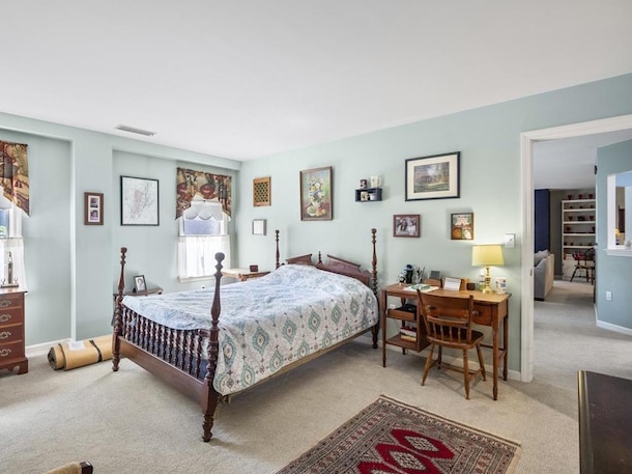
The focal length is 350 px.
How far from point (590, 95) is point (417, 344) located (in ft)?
8.63

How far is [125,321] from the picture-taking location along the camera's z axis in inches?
136

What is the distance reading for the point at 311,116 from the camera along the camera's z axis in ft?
12.4

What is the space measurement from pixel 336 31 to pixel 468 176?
7.02 feet

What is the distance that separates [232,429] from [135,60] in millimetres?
2741

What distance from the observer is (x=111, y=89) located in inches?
119

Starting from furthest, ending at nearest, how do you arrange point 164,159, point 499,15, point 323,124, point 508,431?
point 164,159 → point 323,124 → point 508,431 → point 499,15

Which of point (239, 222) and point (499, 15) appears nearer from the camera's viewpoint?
point (499, 15)

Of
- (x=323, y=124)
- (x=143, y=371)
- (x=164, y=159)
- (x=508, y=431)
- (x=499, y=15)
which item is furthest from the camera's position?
(x=164, y=159)

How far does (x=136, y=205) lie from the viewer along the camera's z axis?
16.0 feet

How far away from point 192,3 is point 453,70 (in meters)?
1.92

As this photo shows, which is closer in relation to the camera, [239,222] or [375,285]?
[375,285]

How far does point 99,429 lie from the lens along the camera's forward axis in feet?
8.09

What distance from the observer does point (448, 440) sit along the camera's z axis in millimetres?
2358

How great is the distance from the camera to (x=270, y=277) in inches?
183

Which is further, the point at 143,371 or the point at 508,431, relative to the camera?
the point at 143,371

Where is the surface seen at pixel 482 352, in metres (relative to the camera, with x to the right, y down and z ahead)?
(1.66, 1.15, 3.51)

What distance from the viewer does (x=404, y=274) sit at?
395cm

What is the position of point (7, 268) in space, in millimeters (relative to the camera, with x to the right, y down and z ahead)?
(-3363, 338, 3793)

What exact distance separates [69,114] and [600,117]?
5020mm

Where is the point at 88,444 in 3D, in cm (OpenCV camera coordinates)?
(-150, 136, 230)

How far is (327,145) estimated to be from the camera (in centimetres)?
478

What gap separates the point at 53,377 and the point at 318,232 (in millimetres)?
3297
